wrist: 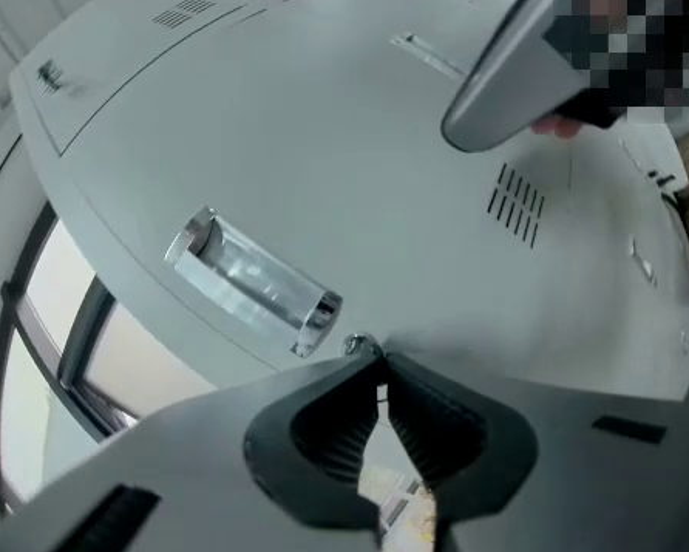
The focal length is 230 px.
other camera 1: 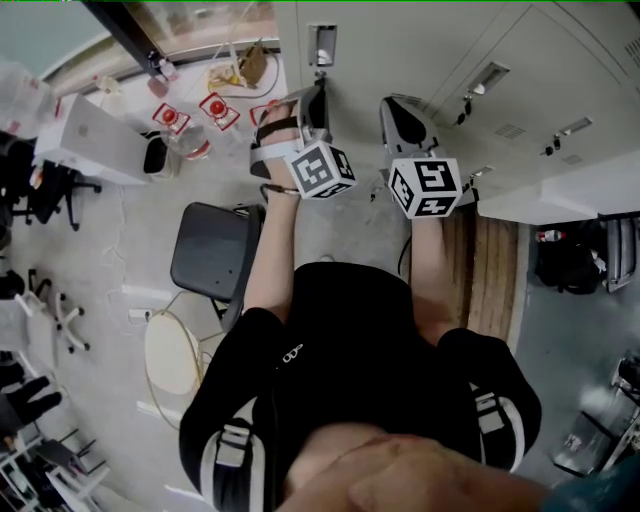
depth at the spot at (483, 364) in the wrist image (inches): 5.9
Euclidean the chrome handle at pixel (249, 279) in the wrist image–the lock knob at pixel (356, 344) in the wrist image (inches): 2.9
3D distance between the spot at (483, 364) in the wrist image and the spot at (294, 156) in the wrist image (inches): 8.0
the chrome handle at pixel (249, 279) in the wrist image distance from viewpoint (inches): 5.4
